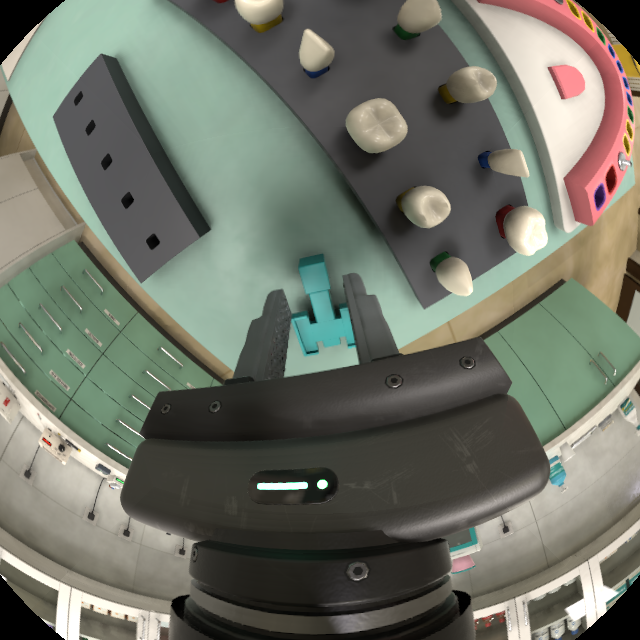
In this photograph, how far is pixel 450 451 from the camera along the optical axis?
3.9 cm

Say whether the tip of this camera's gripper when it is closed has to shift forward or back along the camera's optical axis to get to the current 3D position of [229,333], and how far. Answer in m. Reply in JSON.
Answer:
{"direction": "forward", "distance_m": 0.061}

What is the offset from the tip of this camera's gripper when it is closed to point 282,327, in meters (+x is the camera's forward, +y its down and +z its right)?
(-0.024, 0.019, -0.017)

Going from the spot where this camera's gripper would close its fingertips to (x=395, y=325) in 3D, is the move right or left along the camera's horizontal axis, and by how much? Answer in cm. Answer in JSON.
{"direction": "right", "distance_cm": 6.9}

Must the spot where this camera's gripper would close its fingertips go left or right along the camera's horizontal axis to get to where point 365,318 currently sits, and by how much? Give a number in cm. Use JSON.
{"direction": "right", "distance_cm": 2.2}

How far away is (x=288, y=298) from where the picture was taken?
0.194 meters

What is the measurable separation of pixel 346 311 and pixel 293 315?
3.9 cm

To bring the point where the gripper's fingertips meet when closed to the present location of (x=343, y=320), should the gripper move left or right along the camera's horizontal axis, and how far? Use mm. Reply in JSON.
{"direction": "right", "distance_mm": 20}

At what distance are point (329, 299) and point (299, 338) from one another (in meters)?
0.040

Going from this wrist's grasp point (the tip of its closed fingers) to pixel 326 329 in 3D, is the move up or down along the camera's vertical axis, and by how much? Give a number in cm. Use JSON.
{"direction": "down", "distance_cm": 2.3}

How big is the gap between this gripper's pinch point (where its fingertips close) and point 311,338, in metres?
0.052

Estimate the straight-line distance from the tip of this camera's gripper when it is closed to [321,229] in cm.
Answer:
4.9

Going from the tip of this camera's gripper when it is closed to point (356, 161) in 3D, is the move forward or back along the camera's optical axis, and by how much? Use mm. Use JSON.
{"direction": "back", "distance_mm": 31}

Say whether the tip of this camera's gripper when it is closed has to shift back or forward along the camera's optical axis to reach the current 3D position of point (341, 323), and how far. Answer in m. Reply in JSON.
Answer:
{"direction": "forward", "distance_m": 0.035}

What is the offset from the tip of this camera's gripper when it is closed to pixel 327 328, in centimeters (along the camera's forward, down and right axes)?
(3.7, 2.2, 0.8)

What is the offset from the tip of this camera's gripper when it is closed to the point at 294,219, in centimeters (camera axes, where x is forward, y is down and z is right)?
(0.7, -5.3, -1.5)

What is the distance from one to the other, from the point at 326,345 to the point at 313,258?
71mm

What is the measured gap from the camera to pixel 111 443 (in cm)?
64.2

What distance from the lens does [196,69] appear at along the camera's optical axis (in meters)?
0.088

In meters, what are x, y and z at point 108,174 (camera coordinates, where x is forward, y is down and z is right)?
(0.106, -0.103, -0.150)
